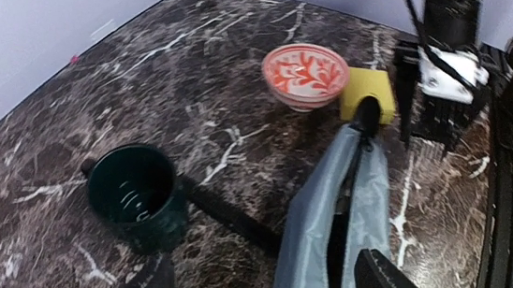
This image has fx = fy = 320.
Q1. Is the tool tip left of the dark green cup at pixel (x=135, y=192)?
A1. no

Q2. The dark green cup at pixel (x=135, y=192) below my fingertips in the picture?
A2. no

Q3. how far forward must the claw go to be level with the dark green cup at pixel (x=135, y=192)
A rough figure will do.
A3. ~19 cm

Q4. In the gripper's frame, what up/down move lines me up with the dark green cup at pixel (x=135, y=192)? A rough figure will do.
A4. down by 14 cm

